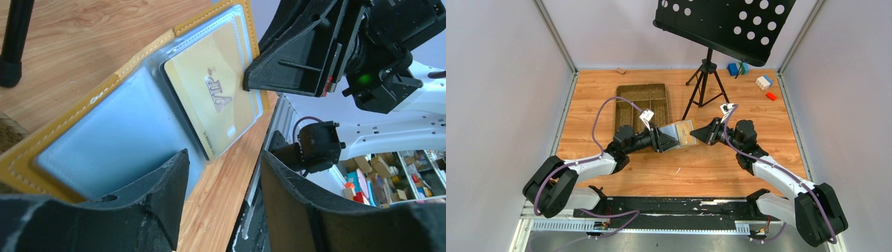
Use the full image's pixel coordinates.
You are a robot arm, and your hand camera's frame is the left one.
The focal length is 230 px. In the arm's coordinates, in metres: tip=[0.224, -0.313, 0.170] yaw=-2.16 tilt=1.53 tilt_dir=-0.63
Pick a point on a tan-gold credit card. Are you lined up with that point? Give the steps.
Tan-gold credit card: pixel (212, 96)
Where the gripper would land if lowered vertically: (197, 168)
Offset right in the image ≈ -0.020 m (as if seen from straight overhead; perspective puts the point's pixel right of the landing spot)
Offset up in the image ≈ 0.032 m
Image right, in the arm's axes = (cos(yaw), sin(yaw)) = (cos(-2.16), sin(-2.16)) = (-0.556, -0.831)
Image up, in the arm's axes = (-sin(yaw), cos(yaw)) = (0.831, -0.556)
Move = offset right × image right + offset up × image up = -0.020 × (-0.556, -0.831) + 0.032 × (0.831, -0.556) = (0.038, -0.001) m
Target = tip + move = (0.224, -0.313) + (0.038, -0.001) = (0.262, -0.314) m
Distance to move = √(0.038² + (-0.001)²) = 0.038 m
Lined up (within 0.02 m)? 0.038 ≥ 0.02, so no
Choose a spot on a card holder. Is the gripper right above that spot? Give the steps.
Card holder: pixel (18, 164)
Where the gripper would land if lowered vertically: (197, 168)
Offset right in the image ≈ -0.093 m
Offset up in the image ≈ -0.036 m
Image right, in the arm's axes = (cos(yaw), sin(yaw)) = (cos(-2.16), sin(-2.16)) = (-0.556, -0.831)
Image up, in the arm's axes = (-sin(yaw), cos(yaw)) = (0.831, -0.556)
Move = offset right × image right + offset up × image up = -0.093 × (-0.556, -0.831) + (-0.036) × (0.831, -0.556) = (0.022, 0.097) m
Target = tip + move = (0.224, -0.313) + (0.022, 0.097) = (0.246, -0.216) m
Distance to move = √(0.022² + 0.097²) = 0.099 m
Lined up (within 0.02 m)? 0.099 ≥ 0.02, so no
